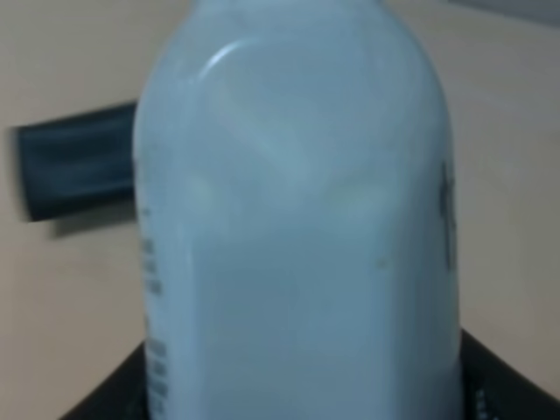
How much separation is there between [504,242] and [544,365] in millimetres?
70

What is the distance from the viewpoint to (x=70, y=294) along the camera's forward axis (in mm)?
294

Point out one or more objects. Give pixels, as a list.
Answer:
- case (74, 170)

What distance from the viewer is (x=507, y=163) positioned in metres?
0.332

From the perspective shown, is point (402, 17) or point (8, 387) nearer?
point (8, 387)

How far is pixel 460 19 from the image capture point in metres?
0.389

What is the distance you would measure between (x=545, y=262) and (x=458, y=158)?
0.265 ft

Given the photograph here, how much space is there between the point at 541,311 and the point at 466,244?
2.05 inches

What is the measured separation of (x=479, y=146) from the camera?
0.340 meters

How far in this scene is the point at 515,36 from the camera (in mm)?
374

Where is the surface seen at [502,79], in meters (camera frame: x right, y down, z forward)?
(0.148, -0.088, 0.360)

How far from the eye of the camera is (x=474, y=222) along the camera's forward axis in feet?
1.044

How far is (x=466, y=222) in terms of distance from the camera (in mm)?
319

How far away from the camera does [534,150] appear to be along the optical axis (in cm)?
33.2

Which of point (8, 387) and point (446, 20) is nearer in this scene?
point (8, 387)

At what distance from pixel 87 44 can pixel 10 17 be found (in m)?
0.079

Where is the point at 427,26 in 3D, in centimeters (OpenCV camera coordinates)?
(10.6, -13.4, 39.1)
